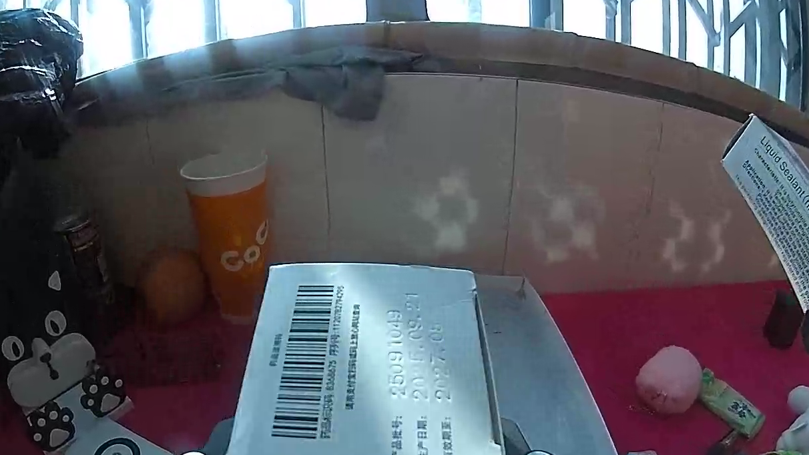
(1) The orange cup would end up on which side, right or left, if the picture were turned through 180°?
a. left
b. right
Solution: b
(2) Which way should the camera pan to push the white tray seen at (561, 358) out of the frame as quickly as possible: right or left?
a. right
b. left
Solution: b
